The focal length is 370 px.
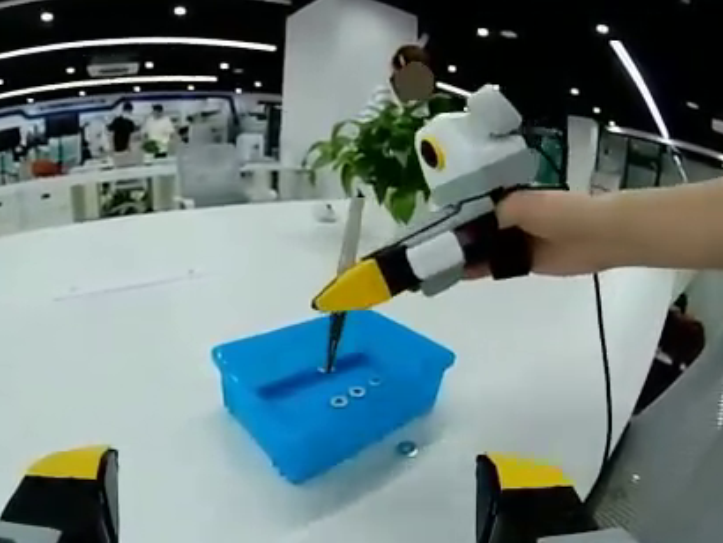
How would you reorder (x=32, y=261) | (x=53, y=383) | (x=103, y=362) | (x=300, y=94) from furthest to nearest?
(x=300, y=94)
(x=32, y=261)
(x=103, y=362)
(x=53, y=383)

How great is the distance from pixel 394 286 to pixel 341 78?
298.2 centimetres

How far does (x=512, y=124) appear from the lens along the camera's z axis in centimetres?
22.9

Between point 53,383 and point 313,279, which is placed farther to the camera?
point 313,279

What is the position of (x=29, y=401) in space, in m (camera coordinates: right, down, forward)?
(-0.291, 0.119, 0.217)

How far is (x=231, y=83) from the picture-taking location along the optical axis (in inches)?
180.63

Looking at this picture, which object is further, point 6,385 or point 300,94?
point 300,94

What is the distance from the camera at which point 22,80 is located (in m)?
2.956

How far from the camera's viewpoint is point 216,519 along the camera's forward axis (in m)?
0.178

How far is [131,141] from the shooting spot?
12.587 ft

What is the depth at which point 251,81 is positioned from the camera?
4674mm

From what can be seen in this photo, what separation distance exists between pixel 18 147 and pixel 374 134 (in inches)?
197.79

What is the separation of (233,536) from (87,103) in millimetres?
5596

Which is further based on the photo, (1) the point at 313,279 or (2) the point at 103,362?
(1) the point at 313,279

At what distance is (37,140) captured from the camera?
325.5 cm

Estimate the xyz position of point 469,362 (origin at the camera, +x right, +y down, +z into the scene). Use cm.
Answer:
(12.2, 9.9, 39.2)

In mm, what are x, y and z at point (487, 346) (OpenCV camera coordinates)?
(155, 89, 430)

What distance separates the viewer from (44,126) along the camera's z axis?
10.745 ft

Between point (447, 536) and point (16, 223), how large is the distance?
2.708m

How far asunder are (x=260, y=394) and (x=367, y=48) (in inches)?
126.80

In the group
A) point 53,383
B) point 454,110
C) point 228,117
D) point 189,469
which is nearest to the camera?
point 189,469

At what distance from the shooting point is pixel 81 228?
0.781 meters

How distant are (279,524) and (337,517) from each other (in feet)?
0.120
